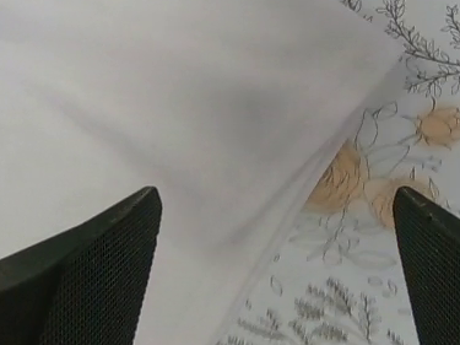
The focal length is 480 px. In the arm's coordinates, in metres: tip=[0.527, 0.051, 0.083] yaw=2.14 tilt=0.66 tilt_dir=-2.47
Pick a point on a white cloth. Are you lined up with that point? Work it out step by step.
White cloth: pixel (96, 46)
Where the gripper would land if lowered straight down: (289, 144)
Offset right in the picture: about -0.085 m
Offset up in the picture: about 0.044 m
Picture right, in the arm's axes = (cos(yaw), sin(yaw)) = (cos(2.14), sin(2.14)) = (-0.539, 0.842)
Picture up, in the arm's axes = (-sin(yaw), cos(yaw)) = (-0.842, -0.539)
Move = offset right * picture right + offset up * picture up = -0.085 * (-0.539, 0.842) + 0.044 * (-0.842, -0.539) = (0.009, -0.095) m
Goal = tip + move = (0.527, 0.051) + (0.009, -0.095) = (0.536, -0.044) m
Length of the move = sqrt(0.009^2 + (-0.095)^2) = 0.095 m
Lined up (within 0.02 m)? 0.095 >= 0.02, so no
